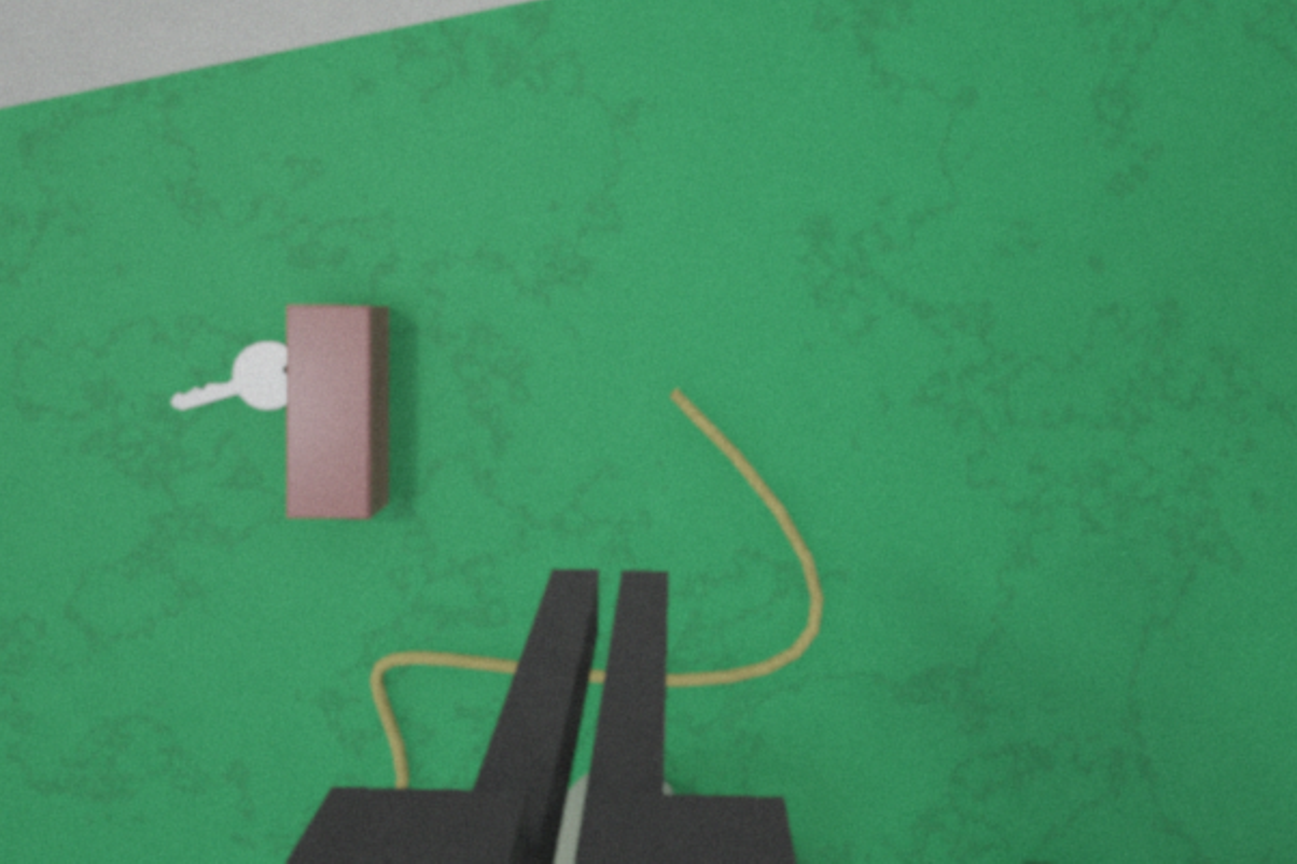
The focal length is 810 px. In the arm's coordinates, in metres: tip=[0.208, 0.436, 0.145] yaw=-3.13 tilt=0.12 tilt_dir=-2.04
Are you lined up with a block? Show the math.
Block: pixel (337, 410)
Where the gripper would land: (622, 420)
Error right in the picture ≈ -0.110 m
Error up in the picture ≈ 0.006 m
Picture right, in the arm's axes = (cos(yaw), sin(yaw)) = (cos(-3.13), sin(-3.13)) = (-1.000, -0.012)
Picture up, in the arm's axes = (-sin(yaw), cos(yaw)) = (0.012, -1.000)
Move = error right × picture right + error up × picture up = -0.110 × (-1.000, -0.012) + 0.006 × (0.012, -1.000) = (0.110, -0.005) m
Goal = tip + move = (0.208, 0.436) + (0.110, -0.005) = (0.318, 0.431) m
Length of the move = √(0.110² + (-0.005)²) = 0.110 m
Lined up (within 0.02 m)? 0.110 ≥ 0.02, so no
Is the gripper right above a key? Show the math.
Key: pixel (248, 380)
Where the gripper would land: (622, 420)
Error right in the picture ≈ -0.154 m
Error up in the picture ≈ 0.016 m
Picture right, in the arm's axes = (cos(yaw), sin(yaw)) = (cos(-3.13), sin(-3.13)) = (-1.000, -0.012)
Picture up, in the arm's axes = (-sin(yaw), cos(yaw)) = (0.012, -1.000)
Move = error right × picture right + error up × picture up = -0.154 × (-1.000, -0.012) + 0.016 × (0.012, -1.000) = (0.154, -0.014) m
Goal = tip + move = (0.208, 0.436) + (0.154, -0.014) = (0.362, 0.422) m
Length of the move = √(0.154² + (-0.014)²) = 0.155 m
Lined up (within 0.02 m)? 0.155 ≥ 0.02, so no
